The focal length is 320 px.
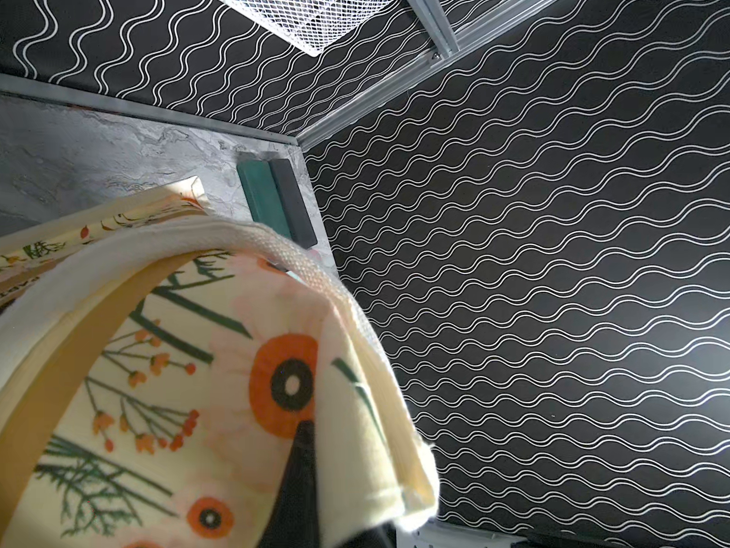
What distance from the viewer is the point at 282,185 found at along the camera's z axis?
26.77 inches

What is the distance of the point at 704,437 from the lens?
0.642m

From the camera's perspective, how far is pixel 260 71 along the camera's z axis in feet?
1.731

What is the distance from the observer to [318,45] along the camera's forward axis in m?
0.303

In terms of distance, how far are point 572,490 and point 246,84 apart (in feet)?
3.295

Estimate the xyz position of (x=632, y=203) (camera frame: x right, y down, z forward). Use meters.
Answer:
(0.461, -0.117, 0.616)

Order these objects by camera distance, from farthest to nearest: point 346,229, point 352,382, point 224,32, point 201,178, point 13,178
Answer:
point 346,229
point 201,178
point 224,32
point 13,178
point 352,382

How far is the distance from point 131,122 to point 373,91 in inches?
20.44

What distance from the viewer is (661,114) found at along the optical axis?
0.580m

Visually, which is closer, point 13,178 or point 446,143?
point 13,178

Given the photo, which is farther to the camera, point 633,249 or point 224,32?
point 633,249

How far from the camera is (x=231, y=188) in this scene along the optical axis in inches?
22.31

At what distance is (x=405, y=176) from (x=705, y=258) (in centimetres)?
52.9

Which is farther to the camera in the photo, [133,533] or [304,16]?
[304,16]

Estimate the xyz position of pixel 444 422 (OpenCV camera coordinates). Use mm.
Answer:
(192, 346, 842)

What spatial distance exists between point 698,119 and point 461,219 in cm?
37.4

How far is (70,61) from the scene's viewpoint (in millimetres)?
351

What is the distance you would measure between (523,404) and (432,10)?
0.744 m

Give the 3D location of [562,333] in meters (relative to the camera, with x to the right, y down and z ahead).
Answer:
(0.390, 0.109, 0.697)

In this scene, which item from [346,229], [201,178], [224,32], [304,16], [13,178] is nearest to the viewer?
[304,16]

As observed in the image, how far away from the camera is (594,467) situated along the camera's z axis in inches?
28.38

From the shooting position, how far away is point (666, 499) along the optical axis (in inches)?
26.89

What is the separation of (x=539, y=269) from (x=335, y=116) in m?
0.567
